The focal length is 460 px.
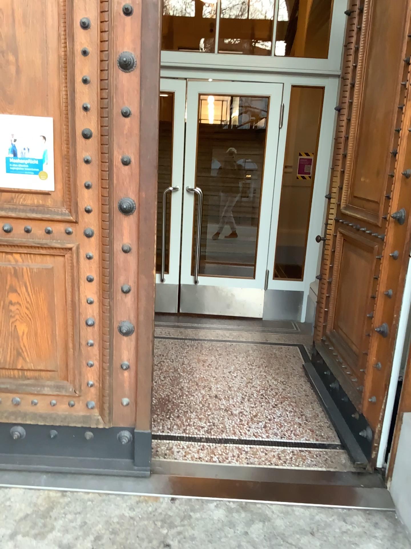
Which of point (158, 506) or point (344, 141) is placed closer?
point (158, 506)

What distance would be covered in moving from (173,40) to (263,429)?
3254mm

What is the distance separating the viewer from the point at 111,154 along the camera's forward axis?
1.92 meters

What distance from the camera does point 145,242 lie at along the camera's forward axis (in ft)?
6.48

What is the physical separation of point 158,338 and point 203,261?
3.10ft

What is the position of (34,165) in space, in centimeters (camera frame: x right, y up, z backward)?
(-73, 44, -195)

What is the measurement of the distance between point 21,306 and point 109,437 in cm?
77

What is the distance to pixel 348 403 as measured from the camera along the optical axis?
105 inches

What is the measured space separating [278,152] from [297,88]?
0.59 m

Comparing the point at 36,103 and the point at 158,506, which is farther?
the point at 158,506

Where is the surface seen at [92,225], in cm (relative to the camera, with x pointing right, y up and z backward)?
(-50, 19, -201)

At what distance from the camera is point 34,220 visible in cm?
201

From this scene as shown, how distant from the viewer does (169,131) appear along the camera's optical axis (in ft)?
13.8

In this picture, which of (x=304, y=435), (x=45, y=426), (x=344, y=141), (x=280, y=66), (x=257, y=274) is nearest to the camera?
(x=45, y=426)

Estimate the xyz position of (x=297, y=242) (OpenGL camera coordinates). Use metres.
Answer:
(0.89, 0.25, -4.37)

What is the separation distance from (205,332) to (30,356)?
6.93 feet

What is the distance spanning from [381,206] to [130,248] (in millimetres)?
1268

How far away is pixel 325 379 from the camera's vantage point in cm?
296

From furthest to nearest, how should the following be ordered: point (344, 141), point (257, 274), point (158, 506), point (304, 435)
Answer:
1. point (257, 274)
2. point (344, 141)
3. point (304, 435)
4. point (158, 506)

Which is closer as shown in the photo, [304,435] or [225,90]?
[304,435]

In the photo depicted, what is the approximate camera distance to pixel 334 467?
239 cm

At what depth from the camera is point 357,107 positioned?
2734mm

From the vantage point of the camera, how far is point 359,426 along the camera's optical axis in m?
2.53
